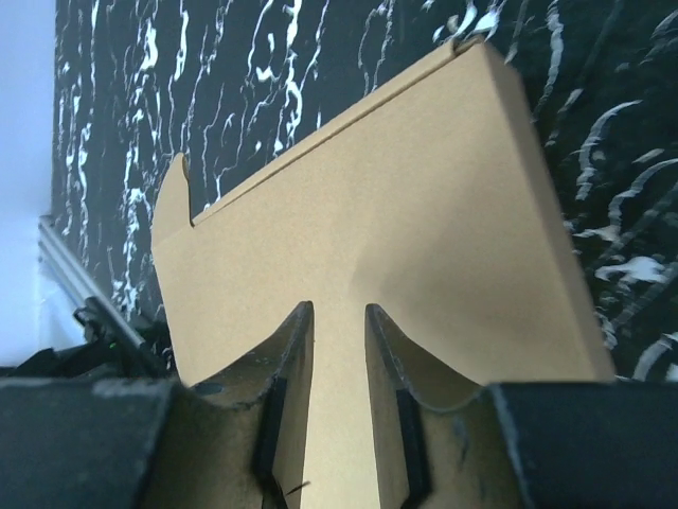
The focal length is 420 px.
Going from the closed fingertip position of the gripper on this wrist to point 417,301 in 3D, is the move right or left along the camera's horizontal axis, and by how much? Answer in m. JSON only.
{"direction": "right", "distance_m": 0.028}

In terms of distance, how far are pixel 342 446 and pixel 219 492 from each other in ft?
0.473

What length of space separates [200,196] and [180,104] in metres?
0.081

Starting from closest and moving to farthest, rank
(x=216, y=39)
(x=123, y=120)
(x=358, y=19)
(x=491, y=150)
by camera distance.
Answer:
1. (x=491, y=150)
2. (x=358, y=19)
3. (x=216, y=39)
4. (x=123, y=120)

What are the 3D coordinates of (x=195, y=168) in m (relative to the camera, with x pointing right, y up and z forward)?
(-0.124, 0.076, 0.346)

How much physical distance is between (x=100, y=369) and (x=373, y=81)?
0.409m

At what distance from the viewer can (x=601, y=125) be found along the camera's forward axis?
6.40 inches

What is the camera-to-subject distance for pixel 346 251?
0.541ft

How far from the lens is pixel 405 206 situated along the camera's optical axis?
142mm

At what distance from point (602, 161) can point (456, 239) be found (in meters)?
0.082

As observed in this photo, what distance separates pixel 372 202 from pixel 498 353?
6.7 centimetres

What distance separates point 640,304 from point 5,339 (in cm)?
86.0

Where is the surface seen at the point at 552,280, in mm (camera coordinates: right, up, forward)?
(59, -6, 117)

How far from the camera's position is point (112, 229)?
1.534ft

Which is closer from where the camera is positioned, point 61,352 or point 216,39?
point 216,39

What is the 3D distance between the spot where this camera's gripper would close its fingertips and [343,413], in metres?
0.057

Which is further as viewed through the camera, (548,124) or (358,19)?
(358,19)

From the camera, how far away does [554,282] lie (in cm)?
11.6

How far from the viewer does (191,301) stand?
9.76 inches

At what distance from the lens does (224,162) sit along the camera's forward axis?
1.051 feet

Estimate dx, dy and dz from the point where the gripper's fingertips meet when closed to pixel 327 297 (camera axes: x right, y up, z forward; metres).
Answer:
(-0.005, 0.003, 0.027)

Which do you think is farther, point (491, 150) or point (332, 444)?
point (332, 444)

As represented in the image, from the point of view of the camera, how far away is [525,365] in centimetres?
12.5

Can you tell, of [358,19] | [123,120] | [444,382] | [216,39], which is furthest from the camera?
[123,120]

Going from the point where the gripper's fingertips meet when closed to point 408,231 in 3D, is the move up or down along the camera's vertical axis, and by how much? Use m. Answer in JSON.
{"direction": "up", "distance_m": 0.029}

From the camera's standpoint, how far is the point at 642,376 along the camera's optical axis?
16.4 cm

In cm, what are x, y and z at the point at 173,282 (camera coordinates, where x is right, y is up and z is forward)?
(-10.6, -1.5, 25.8)
